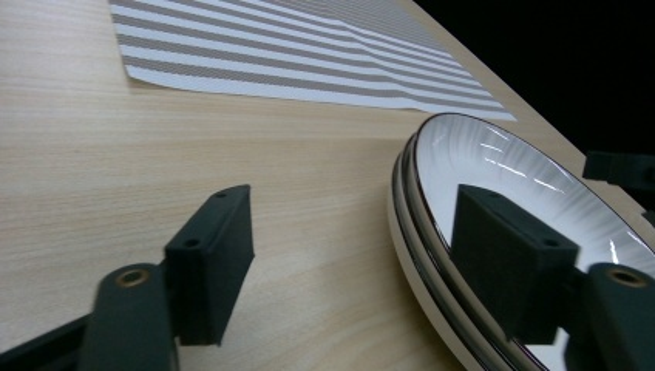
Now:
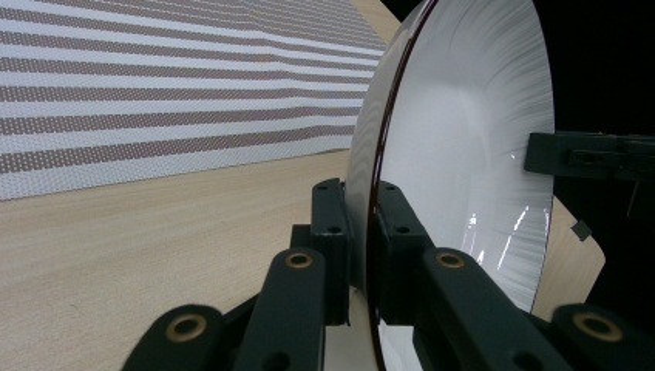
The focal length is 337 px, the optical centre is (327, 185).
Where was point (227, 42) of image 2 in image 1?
[317, 24]
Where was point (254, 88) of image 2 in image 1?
[342, 57]
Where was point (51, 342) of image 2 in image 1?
[226, 181]
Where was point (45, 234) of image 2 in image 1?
[211, 115]
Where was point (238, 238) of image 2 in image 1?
[347, 151]
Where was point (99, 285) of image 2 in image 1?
[251, 155]
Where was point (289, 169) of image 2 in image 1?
[379, 115]
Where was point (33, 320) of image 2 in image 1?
[212, 165]
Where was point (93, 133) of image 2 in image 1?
[233, 62]
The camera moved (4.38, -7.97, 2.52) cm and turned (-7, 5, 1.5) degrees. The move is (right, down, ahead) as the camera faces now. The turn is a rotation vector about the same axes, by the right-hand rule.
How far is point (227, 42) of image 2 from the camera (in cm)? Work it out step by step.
Match in image 1: (317, 24)
Lens distortion: small
Without the rotation = (317, 24) rotated by (7, -5, -1.5) degrees = (280, -31)
Shift in y = -31 - 42 = -73 px
Pixels from centre = -31 - 185 = -216 px
Depth = (focal length * move down - pixels from centre * move ahead) / shift = (337 * (-7.97) - (-216) * 2.52) / (-73) = (-2685.89 - (-544.32)) / (-73) = -2141.57 / (-73) = 29.3 cm
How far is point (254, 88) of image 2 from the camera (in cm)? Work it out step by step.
Match in image 1: (342, 57)
Lens distortion: small
Without the rotation = (342, 57) rotated by (7, -5, -1.5) degrees = (308, 7)
Shift in y = 7 - 88 = -81 px
Pixels from centre = 7 - 185 = -178 px
Depth = (focal length * move down - pixels from centre * move ahead) / shift = (337 * (-7.97) - (-178) * 2.52) / (-81) = (-2685.89 - (-448.56)) / (-81) = -2237.33 / (-81) = 27.6 cm
